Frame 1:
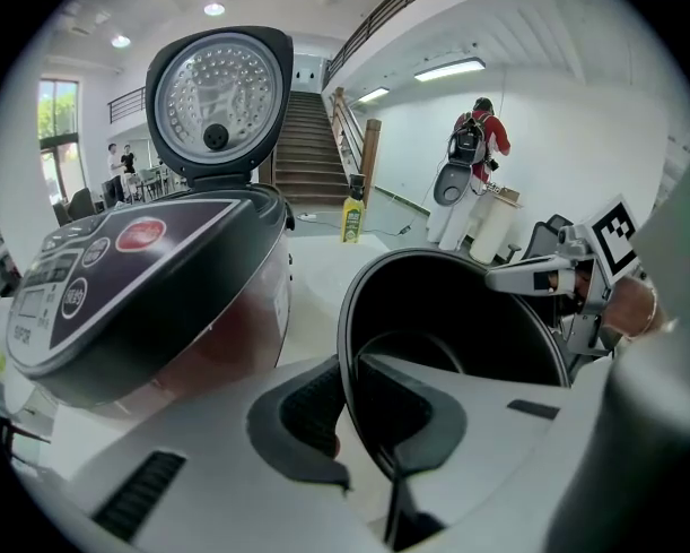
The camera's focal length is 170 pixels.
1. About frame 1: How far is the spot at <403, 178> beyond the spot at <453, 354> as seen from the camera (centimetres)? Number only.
287.4
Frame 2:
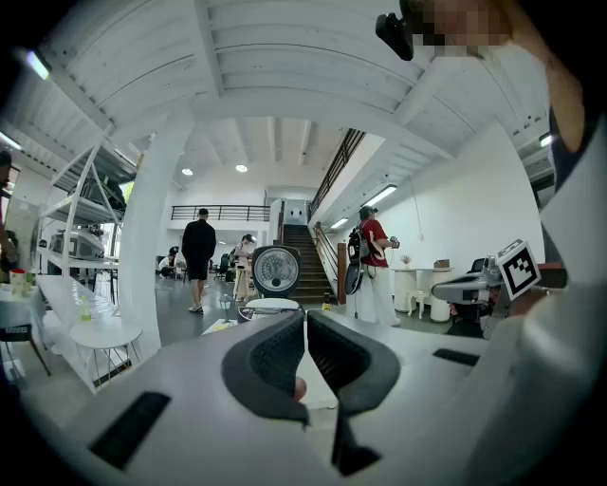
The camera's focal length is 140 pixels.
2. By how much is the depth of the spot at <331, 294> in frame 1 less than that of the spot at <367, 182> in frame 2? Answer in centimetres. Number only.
245.6
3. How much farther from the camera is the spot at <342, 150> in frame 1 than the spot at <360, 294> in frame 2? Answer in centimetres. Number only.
108.9
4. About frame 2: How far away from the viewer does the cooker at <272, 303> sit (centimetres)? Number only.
67.2
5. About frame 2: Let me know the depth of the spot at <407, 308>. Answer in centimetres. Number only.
190.4
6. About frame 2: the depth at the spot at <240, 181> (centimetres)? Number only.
559.8
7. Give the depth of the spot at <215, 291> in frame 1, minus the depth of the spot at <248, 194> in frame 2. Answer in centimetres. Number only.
-553.1
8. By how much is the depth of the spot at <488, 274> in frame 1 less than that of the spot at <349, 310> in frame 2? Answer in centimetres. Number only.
222.3
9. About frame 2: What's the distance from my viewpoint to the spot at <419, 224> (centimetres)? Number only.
223.5
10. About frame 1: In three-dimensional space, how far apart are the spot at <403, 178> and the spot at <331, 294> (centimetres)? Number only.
361.1
